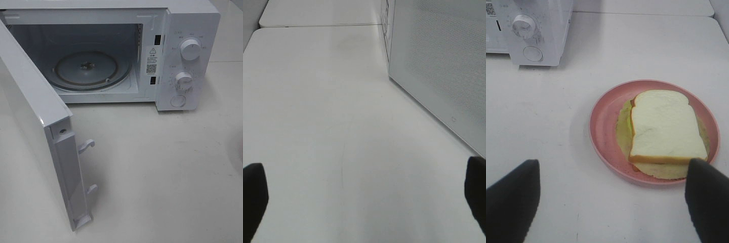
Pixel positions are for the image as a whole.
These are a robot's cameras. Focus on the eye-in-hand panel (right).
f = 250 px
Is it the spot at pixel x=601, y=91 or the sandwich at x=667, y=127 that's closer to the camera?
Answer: The sandwich at x=667, y=127.
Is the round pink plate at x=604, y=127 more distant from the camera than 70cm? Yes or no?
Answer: No.
